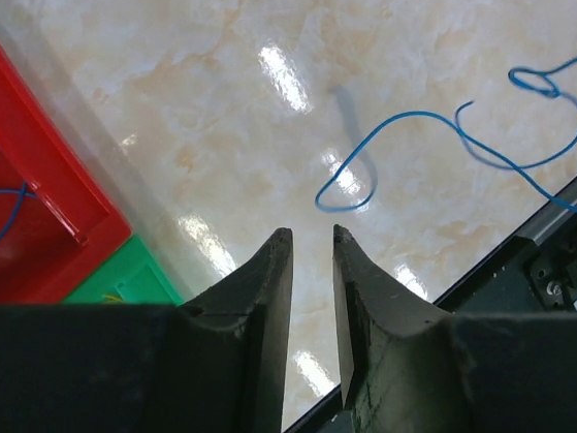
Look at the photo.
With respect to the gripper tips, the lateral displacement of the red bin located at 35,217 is 15.2 cm left.
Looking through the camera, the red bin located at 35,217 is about 22.0 cm away.
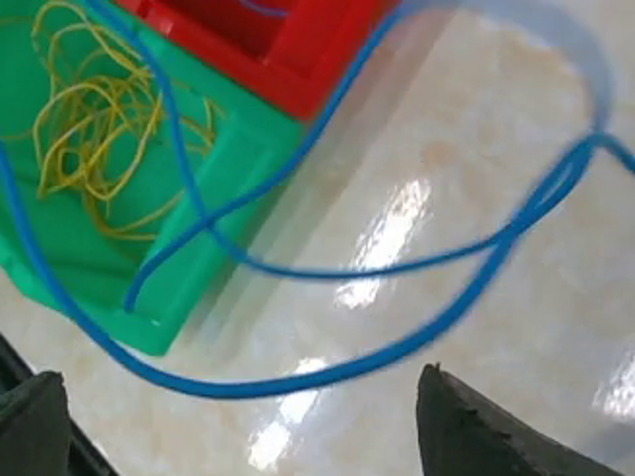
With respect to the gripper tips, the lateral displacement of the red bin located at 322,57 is 2.8 cm right.
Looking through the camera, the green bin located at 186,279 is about 32.5 cm away.
